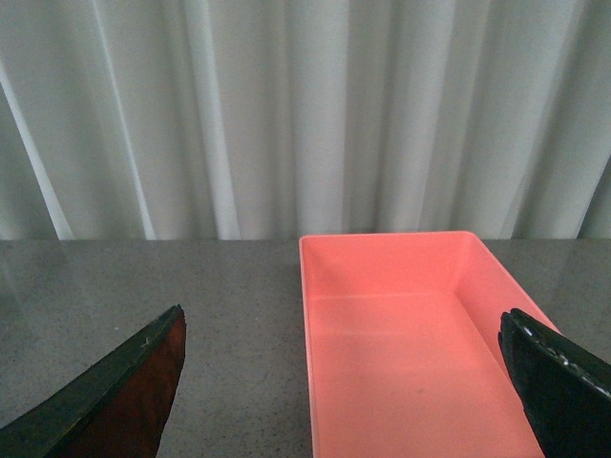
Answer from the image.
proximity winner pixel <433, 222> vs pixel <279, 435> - pixel <279, 435>
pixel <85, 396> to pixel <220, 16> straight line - 55 cm
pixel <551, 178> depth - 66 cm
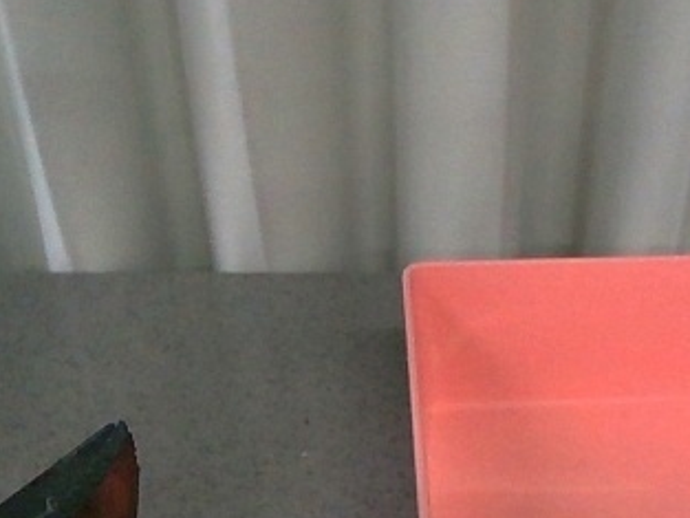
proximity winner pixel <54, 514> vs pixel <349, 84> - pixel <54, 514>
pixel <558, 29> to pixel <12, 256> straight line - 48 cm
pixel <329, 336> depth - 62 cm
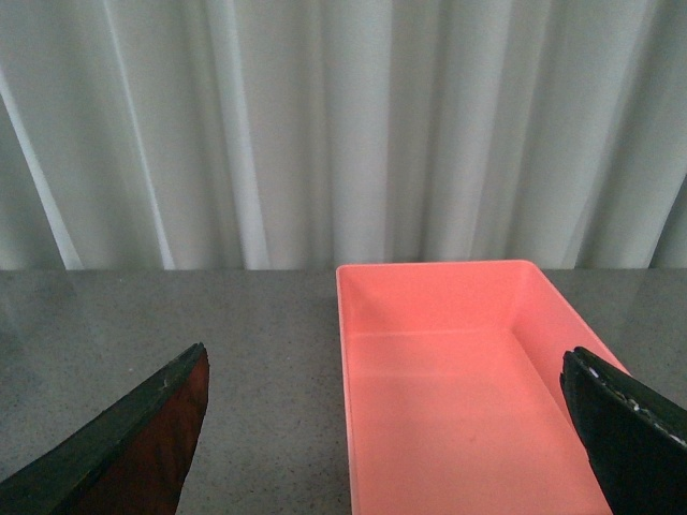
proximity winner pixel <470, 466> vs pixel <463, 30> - pixel <470, 466>
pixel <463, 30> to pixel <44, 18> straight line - 52 cm
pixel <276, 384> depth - 48 cm
